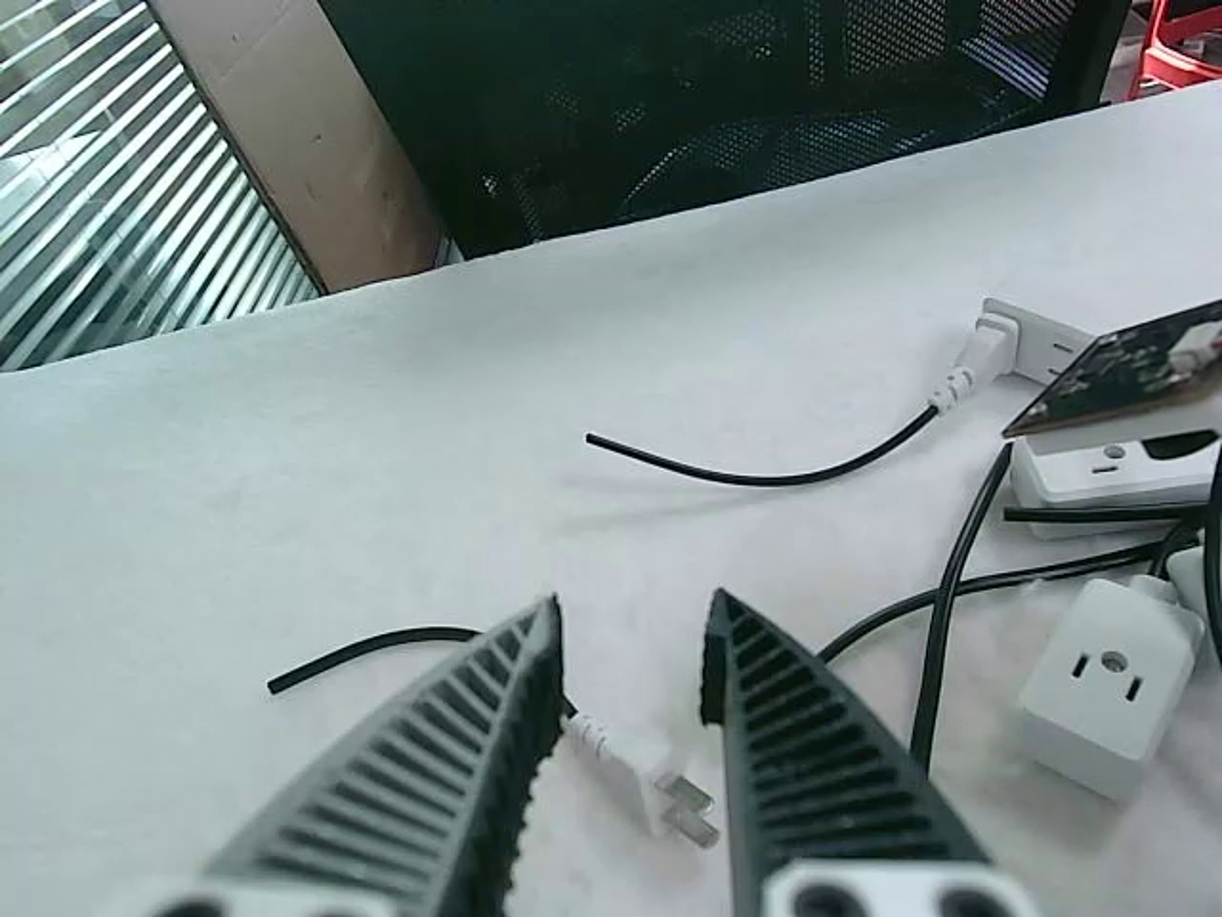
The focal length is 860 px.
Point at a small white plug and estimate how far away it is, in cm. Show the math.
Position in the image: (652, 791)
Opposite edges: (582, 713), (709, 848)
Size in the image = √((709 - 582)² + (848 - 713)²) = 185 px
Real size ≈ 5.1 cm
Depth = focal length × real size / size in the image = 860 × 5.1 / 185 = 23.7 cm
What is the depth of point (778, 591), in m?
0.272
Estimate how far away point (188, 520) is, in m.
0.377
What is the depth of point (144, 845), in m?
0.262
